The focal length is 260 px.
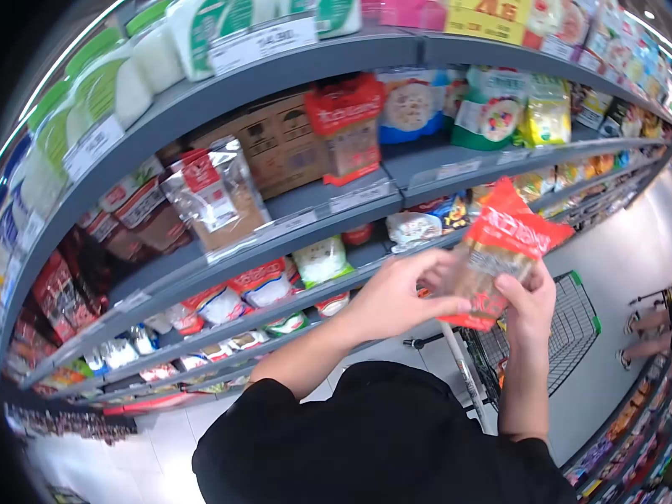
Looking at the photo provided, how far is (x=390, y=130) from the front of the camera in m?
0.467

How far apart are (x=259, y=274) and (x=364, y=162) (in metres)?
0.314

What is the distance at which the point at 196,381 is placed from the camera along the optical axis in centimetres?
111.3

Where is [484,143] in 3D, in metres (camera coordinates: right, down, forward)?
(0.317, -0.249, 0.461)

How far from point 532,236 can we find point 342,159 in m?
0.307

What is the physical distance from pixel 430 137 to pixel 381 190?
226 millimetres

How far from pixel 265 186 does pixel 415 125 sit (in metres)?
0.311

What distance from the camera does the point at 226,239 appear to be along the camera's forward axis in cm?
40.5

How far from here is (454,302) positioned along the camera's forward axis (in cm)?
26.6

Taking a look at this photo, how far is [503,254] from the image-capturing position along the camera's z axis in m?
0.240

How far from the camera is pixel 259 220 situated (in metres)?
0.407

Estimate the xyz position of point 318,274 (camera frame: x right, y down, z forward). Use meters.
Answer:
(-0.045, 0.056, 0.633)

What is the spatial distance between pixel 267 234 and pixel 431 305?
0.271m

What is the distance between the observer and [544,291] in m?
0.239

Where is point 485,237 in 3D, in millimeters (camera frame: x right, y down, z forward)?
(153, -17, 234)

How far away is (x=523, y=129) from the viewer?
438 millimetres

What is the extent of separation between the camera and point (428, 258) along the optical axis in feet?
0.917
